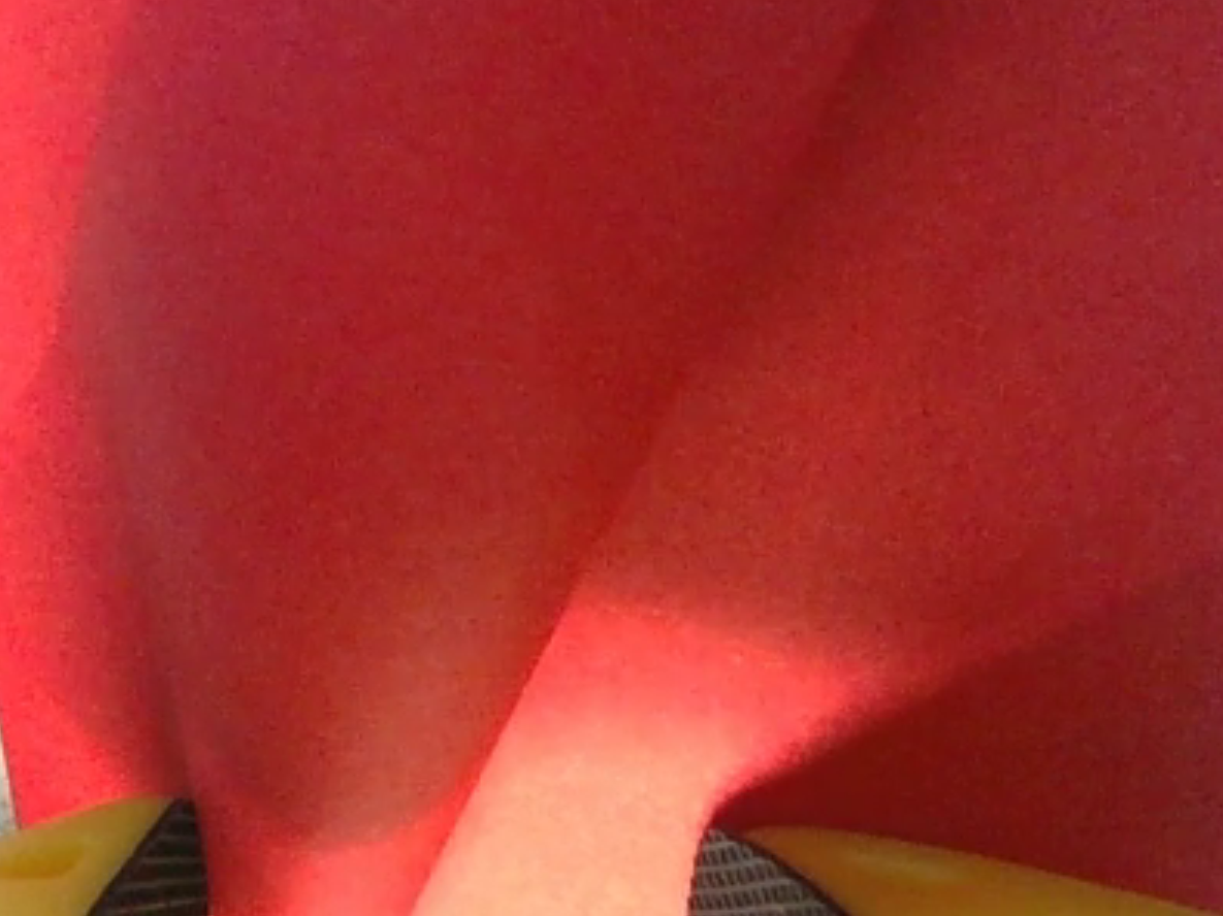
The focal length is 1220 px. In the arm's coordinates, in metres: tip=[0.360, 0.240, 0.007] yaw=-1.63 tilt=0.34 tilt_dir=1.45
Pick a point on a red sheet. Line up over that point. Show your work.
Red sheet: at (741, 187)
Spot straight below the gripper: (487, 837)
Error right in the picture ≈ 0.015 m
Error up in the picture ≈ 0.054 m
Picture right, in the arm's axes = (cos(yaw), sin(yaw)) = (cos(-1.63), sin(-1.63)) = (-0.059, -0.998)
Picture up, in the arm's axes = (-sin(yaw), cos(yaw)) = (0.998, -0.059)
Move = error right × picture right + error up × picture up = 0.015 × (-0.059, -0.998) + 0.054 × (0.998, -0.059) = (0.053, -0.018) m
Target = tip + move = (0.360, 0.240) + (0.053, -0.018) = (0.413, 0.222) m
Length of the move = √(0.053² + (-0.018)²) = 0.056 m
Lined up before the move (within 0.02 m)? 0.056 ≥ 0.02, so no
